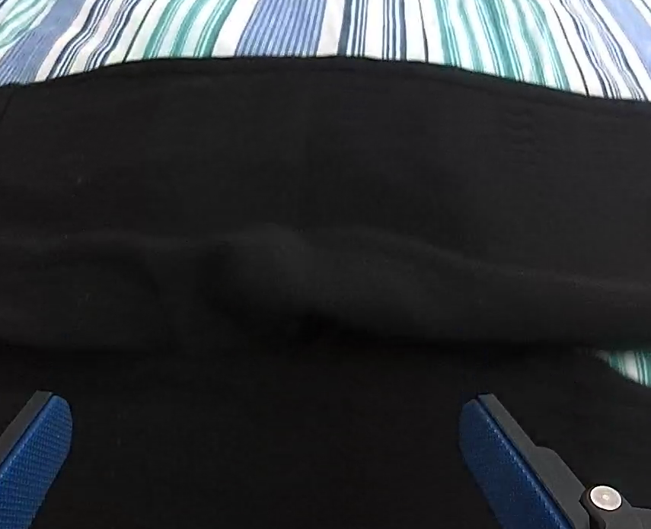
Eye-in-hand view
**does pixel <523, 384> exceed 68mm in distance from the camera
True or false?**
True.

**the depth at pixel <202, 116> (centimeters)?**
23.0cm.

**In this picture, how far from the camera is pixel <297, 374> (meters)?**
0.155m.

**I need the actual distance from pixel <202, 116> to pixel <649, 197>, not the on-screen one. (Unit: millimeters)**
248mm.

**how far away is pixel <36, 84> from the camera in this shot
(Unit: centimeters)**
25.3cm.

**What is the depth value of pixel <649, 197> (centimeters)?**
21.3cm.

